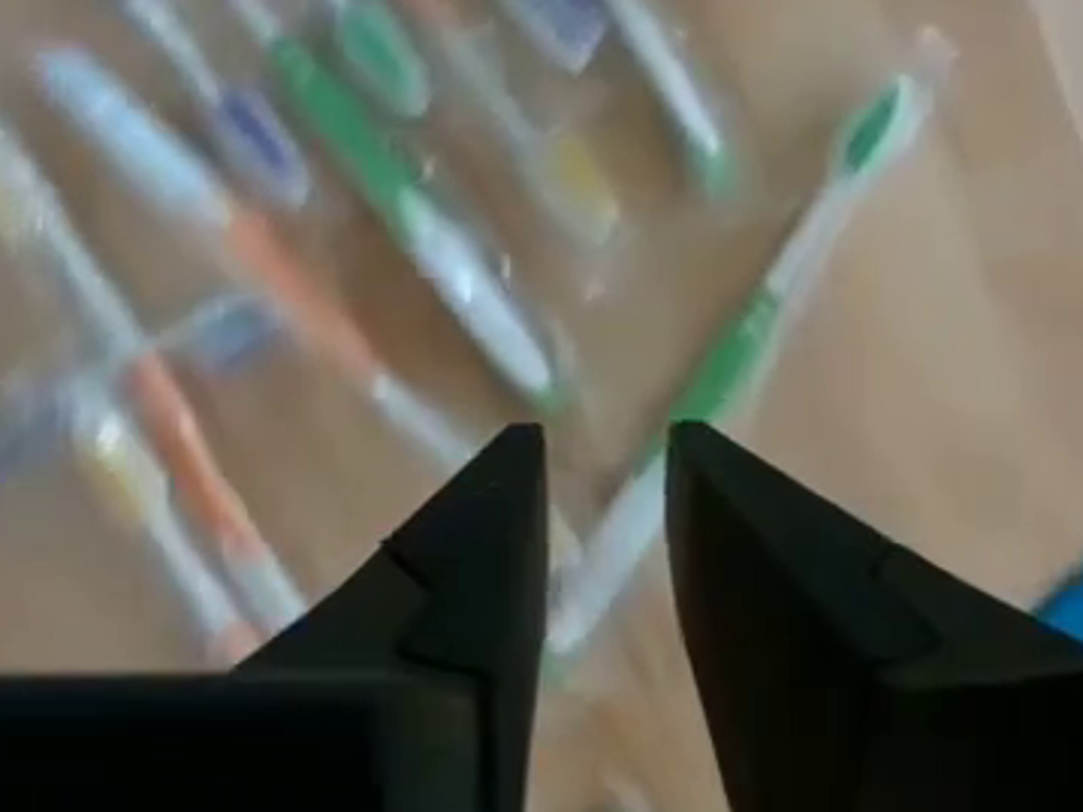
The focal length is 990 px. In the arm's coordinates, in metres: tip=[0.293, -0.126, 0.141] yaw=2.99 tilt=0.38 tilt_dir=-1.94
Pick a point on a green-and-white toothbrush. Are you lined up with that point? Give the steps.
Green-and-white toothbrush: pixel (734, 363)
Where the gripper would land: (523, 382)
Error right in the image ≈ 0.057 m
Error up in the image ≈ 0.005 m
Image right, in the arm's axes = (cos(yaw), sin(yaw)) = (cos(2.99), sin(2.99)) = (-0.989, 0.151)
Image up, in the arm's axes = (-sin(yaw), cos(yaw)) = (-0.151, -0.989)
Move = error right × image right + error up × image up = 0.057 × (-0.989, 0.151) + 0.005 × (-0.151, -0.989) = (-0.057, 0.004) m
New position = tip + move = (0.293, -0.126) + (-0.057, 0.004) = (0.236, -0.122) m
Length of the move = √((-0.057)² + 0.004²) = 0.057 m
Lined up (within 0.02 m)? 0.057 ≥ 0.02, so no
